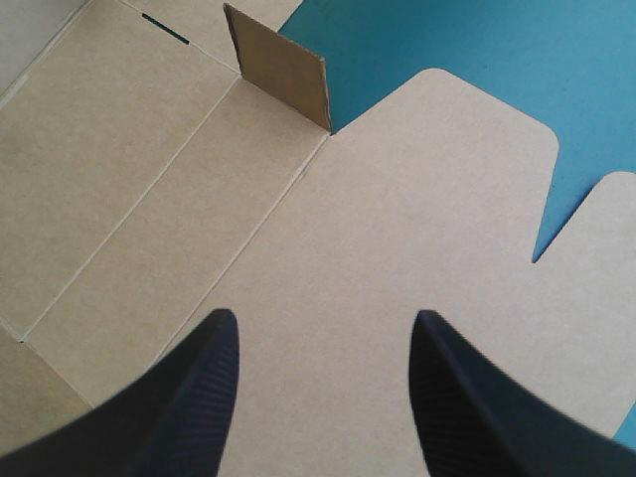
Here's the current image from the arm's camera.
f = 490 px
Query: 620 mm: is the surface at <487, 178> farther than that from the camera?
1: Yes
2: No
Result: 2: No
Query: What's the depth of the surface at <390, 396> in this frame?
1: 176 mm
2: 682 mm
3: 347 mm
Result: 3: 347 mm
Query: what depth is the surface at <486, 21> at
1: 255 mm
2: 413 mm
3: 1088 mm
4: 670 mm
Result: 2: 413 mm
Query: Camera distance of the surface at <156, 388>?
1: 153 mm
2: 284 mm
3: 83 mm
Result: 3: 83 mm
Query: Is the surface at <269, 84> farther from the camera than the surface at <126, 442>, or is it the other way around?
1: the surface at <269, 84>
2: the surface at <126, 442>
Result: 1: the surface at <269, 84>
